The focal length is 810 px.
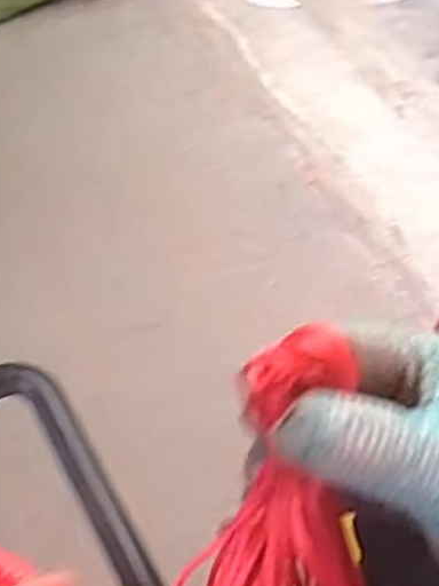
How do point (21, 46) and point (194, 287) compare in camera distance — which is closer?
point (194, 287)

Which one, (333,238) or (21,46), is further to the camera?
(21,46)

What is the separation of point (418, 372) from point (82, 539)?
0.78 metres

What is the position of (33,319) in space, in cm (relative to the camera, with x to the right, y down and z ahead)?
(-23.9, 3.6, 103.2)

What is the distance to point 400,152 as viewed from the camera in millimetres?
1243

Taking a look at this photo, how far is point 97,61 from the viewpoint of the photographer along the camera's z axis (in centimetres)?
133.8

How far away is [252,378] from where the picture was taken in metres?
0.24

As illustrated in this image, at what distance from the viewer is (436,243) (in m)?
1.16

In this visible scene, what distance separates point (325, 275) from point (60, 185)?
40.6 cm

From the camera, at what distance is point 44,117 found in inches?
49.90

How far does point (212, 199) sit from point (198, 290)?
16.9cm

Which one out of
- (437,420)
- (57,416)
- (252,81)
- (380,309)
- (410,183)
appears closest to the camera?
(437,420)

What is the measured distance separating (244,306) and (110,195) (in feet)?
0.89

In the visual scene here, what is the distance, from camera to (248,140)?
4.162 ft

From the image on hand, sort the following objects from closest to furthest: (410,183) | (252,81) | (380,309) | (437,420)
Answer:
(437,420) → (380,309) → (410,183) → (252,81)

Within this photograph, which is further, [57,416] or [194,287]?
[194,287]

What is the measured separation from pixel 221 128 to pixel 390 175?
0.27 meters

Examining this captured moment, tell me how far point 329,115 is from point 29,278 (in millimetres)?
545

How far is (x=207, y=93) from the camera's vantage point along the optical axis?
1.32 m

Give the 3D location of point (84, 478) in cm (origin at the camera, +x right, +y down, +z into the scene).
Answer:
(-6.0, 8.2, 34.8)

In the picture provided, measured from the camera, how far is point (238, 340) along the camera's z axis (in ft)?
3.39

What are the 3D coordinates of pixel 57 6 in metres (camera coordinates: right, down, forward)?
(-0.282, -0.495, 1.440)

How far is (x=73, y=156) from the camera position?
121.8 cm
